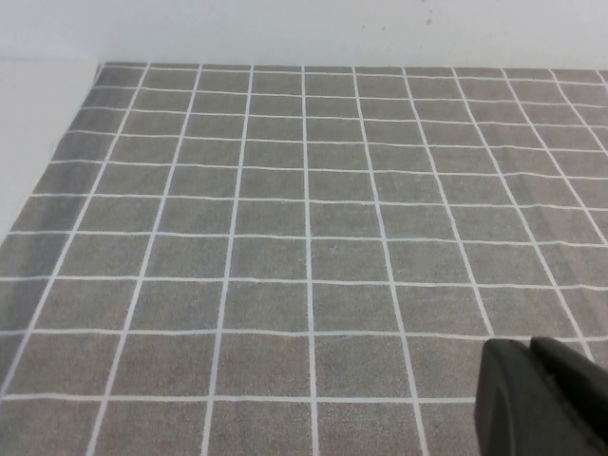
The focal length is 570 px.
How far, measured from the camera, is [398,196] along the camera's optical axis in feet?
1.370

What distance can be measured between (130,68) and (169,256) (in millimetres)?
282

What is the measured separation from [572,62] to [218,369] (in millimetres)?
504

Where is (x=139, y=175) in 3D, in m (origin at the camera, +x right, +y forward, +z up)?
(-0.118, 0.423, 0.045)

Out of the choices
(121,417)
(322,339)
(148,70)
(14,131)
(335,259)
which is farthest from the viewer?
(148,70)

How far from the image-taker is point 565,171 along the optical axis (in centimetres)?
45.4

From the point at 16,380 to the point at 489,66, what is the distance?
0.518m

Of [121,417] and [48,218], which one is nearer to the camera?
[121,417]

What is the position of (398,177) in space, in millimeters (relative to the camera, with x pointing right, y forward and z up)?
(75, 438, 45)

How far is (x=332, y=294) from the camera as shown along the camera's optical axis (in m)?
0.337

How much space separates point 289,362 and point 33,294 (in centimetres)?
15.2

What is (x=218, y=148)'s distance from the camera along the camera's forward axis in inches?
18.02

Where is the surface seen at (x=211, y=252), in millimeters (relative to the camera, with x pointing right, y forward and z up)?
(-56, 361, -10)

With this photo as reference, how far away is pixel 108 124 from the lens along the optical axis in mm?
476

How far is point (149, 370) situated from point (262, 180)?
179 mm

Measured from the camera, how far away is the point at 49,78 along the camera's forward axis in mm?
535

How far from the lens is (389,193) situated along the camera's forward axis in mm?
420

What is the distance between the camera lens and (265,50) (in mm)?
572

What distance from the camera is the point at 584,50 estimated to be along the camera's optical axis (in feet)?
1.920

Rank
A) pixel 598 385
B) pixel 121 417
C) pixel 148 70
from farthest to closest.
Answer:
pixel 148 70 → pixel 121 417 → pixel 598 385

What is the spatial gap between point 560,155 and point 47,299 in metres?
0.398

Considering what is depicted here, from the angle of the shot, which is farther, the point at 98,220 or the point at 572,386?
the point at 98,220

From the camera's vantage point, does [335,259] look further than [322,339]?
Yes
